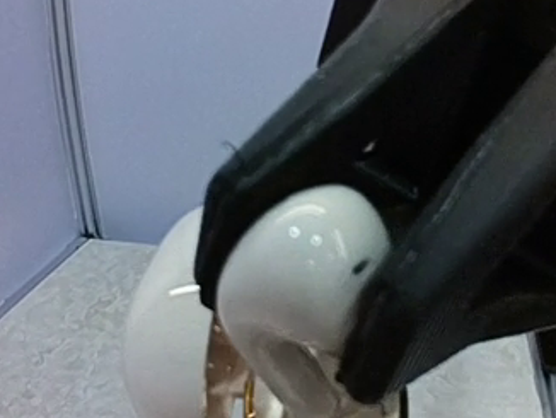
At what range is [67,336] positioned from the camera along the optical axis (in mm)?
720

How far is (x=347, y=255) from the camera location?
5.2 cm

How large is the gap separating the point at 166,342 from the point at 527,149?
0.05 meters

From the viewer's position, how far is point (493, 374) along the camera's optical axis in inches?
23.83

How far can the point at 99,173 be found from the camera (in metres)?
1.01

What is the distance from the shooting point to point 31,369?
65.5 centimetres

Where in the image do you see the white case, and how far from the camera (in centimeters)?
(169, 359), 7.3 centimeters

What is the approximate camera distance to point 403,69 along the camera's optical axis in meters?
0.07

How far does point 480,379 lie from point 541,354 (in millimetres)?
88

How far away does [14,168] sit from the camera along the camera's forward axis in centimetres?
84.0

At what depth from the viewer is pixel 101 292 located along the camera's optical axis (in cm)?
82.0

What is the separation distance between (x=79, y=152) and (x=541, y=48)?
0.98 meters

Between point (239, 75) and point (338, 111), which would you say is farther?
point (239, 75)

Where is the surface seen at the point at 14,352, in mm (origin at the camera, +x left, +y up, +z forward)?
(339, -186, 684)

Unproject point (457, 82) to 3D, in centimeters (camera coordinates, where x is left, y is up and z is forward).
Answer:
(-3.2, 2.2, 9.8)

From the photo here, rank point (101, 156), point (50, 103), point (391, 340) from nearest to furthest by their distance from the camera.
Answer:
point (391, 340) < point (50, 103) < point (101, 156)

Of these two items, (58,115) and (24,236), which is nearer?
(24,236)

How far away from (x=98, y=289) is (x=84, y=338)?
124 mm
